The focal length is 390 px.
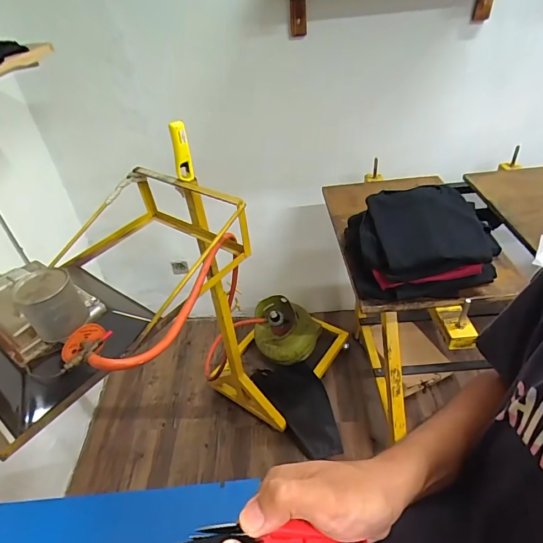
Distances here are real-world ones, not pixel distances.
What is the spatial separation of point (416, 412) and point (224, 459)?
2.684 ft

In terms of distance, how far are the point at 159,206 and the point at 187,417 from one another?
0.985 meters

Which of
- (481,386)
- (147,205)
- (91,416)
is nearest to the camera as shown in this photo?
(481,386)

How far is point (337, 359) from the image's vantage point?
5.685 feet

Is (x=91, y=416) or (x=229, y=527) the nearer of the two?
(x=229, y=527)

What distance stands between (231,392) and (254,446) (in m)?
0.228

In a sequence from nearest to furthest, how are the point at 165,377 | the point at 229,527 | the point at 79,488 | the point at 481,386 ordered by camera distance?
1. the point at 229,527
2. the point at 481,386
3. the point at 79,488
4. the point at 165,377

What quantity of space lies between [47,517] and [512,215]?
1.362m

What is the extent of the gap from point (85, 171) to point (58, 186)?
147 mm

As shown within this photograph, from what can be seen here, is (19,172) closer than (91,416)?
Yes

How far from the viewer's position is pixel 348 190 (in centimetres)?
131.3

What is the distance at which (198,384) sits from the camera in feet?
5.880

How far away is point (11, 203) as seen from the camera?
1.263 meters

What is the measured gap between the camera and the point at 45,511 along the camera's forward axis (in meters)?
0.679

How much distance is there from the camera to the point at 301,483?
23.3 cm

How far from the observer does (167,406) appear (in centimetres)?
167.1

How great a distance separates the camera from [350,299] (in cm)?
203.5

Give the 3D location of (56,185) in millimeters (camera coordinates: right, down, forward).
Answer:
(-853, -343, 1533)

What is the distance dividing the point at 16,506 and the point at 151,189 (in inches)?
29.47

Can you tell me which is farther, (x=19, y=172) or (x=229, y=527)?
(x=19, y=172)

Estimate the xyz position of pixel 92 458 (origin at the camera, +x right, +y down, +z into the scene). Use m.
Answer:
(-0.697, 0.728, 1.505)

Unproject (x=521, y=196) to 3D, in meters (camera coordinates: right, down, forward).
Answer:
(0.791, -0.238, 1.221)

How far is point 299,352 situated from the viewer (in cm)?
157.2
